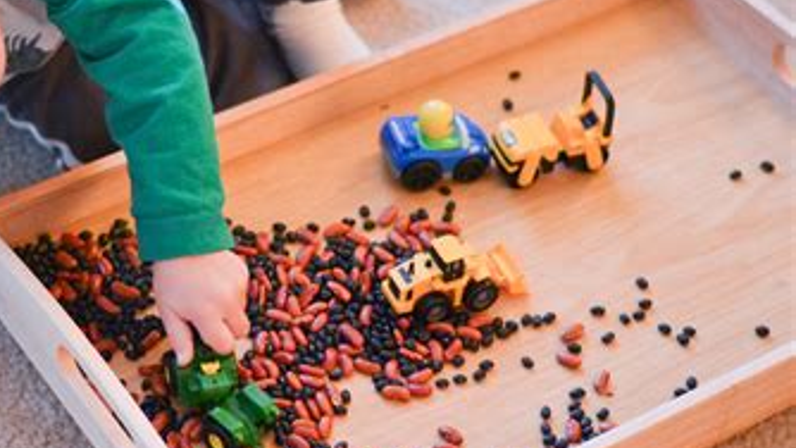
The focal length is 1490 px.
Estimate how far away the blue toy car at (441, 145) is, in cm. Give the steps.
Edges: (379, 144), (490, 145)
True size: about 9.7 cm
Size in the image = sqrt((490 - 379)^2 + (145 - 144)^2) = 111 px
Distance from the camera = focal length * true size / size in the image = 1490 * 9.7 / 111 = 130.2 cm
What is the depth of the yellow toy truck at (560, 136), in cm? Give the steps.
Edges: (498, 172), (616, 104)
True size: about 12.0 cm
Size in the image = sqrt((616 - 498)^2 + (172 - 104)^2) = 136 px
Distance from the camera = focal length * true size / size in the image = 1490 * 12.0 / 136 = 131.5 cm
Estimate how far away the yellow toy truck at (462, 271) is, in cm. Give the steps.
Edges: (381, 290), (520, 269)
True size: about 11.3 cm
Size in the image = sqrt((520 - 381)^2 + (290 - 269)^2) = 141 px
Distance from the camera = focal length * true size / size in the image = 1490 * 11.3 / 141 = 119.4 cm
